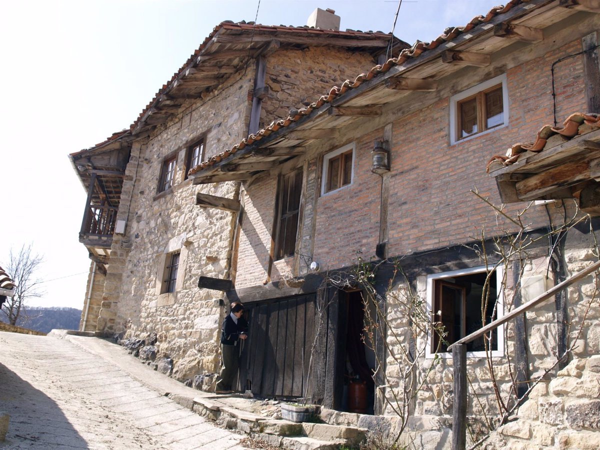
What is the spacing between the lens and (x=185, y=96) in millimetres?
13297

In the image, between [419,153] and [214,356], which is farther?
[214,356]

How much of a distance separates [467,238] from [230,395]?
4901 millimetres

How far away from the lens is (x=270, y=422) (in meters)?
6.89

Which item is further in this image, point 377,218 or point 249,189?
point 249,189

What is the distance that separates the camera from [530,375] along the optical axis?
5.18 metres

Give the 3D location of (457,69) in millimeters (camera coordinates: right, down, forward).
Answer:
(1914, -1889, 6777)

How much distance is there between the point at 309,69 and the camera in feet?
39.4

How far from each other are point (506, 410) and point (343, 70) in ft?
30.4

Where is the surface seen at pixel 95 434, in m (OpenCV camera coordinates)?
(-2.28, 2.34, 6.21)

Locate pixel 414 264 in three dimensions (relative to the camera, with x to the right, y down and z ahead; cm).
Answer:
(136, 47, 664)

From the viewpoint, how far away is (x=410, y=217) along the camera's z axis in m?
6.88

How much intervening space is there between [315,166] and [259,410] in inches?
148

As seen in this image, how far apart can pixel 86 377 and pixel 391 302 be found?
5.61 meters

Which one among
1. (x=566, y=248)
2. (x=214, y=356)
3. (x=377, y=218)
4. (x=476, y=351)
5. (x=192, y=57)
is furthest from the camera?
(x=192, y=57)

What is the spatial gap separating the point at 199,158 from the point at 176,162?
4.31 feet

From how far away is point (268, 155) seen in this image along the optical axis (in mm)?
8906

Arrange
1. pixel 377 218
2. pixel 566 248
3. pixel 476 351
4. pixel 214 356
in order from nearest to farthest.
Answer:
pixel 566 248, pixel 476 351, pixel 377 218, pixel 214 356

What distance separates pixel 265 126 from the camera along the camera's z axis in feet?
36.0

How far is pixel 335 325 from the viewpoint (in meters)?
7.57

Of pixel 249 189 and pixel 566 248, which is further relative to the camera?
pixel 249 189

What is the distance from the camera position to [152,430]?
7023 millimetres

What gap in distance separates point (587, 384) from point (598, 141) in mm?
1839
